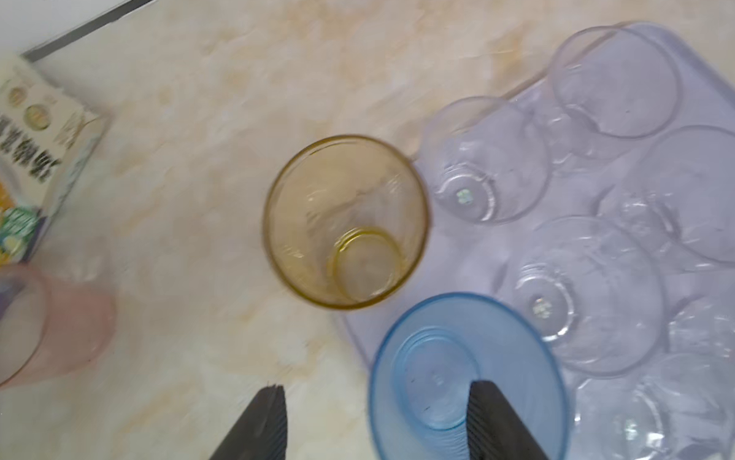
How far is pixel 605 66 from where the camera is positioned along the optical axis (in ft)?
1.19

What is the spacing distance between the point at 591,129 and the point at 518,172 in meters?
0.07

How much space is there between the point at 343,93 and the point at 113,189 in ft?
0.74

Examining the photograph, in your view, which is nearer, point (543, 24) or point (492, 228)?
point (492, 228)

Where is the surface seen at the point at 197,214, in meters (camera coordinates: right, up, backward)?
(-0.149, 0.015, -0.364)

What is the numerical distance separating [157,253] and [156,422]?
12.0 centimetres

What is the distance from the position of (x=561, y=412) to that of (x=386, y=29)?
1.124 ft

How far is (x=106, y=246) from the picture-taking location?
36.4cm

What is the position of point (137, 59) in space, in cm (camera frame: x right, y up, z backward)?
(-23.7, 16.6, -41.1)

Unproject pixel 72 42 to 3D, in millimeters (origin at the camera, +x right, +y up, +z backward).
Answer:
(-327, 195, -439)

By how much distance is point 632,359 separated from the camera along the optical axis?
307mm

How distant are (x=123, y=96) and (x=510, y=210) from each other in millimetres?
382

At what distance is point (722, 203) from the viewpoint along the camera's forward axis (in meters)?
0.33

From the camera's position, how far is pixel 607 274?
32.1cm

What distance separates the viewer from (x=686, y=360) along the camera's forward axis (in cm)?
30.4

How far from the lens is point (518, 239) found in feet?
1.09

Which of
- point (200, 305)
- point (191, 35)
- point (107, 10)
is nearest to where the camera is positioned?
point (200, 305)

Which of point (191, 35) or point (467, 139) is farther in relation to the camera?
point (191, 35)

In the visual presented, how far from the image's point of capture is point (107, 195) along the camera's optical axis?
37.5 centimetres

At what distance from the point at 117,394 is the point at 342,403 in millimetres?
173

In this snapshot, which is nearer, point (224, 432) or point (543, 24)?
point (224, 432)

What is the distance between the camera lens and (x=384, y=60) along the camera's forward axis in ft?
1.27

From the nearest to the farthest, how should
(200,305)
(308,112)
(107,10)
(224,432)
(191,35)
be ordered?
(224,432), (200,305), (308,112), (191,35), (107,10)
